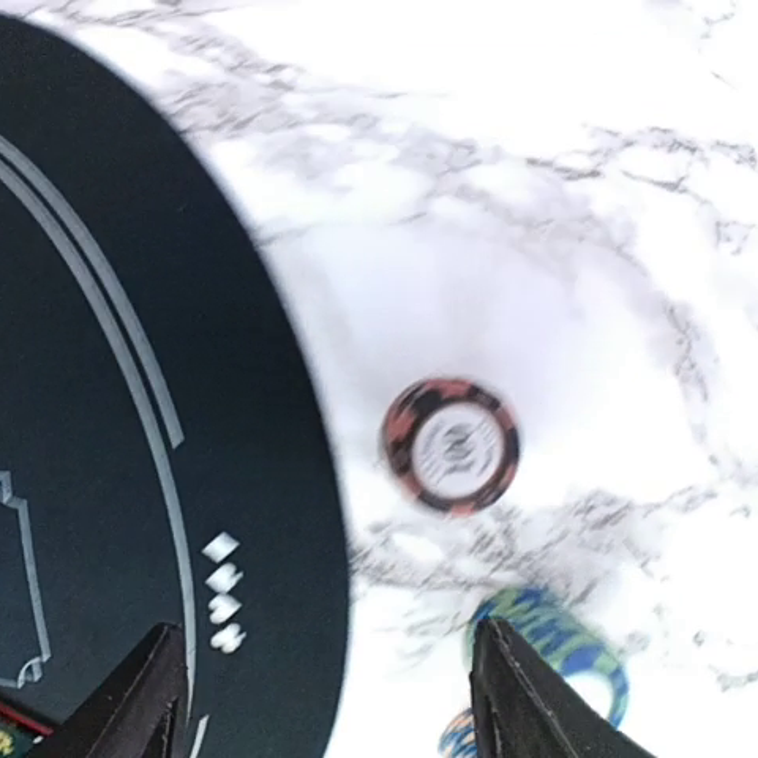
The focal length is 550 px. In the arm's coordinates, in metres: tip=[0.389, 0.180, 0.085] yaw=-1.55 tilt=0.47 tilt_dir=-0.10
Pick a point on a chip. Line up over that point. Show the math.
Chip: pixel (452, 441)
Spot straight below the gripper: (314, 544)
Offset right in the image: about 0.040 m
Offset up in the image: about 0.033 m
Image right, in the arm's axes = (cos(yaw), sin(yaw)) = (cos(-1.55), sin(-1.55)) = (0.021, -1.000)
Image up, in the arm's axes = (-sin(yaw), cos(yaw)) = (1.000, 0.021)
Move = offset right * image right + offset up * image up = 0.040 * (0.021, -1.000) + 0.033 * (1.000, 0.021) = (0.034, -0.039) m
Target = tip + move = (0.389, 0.180) + (0.034, -0.039) = (0.423, 0.141) m
Length of the move = sqrt(0.034^2 + (-0.039)^2) = 0.052 m
Already lined up (within 0.02 m)? 0.052 >= 0.02, so no
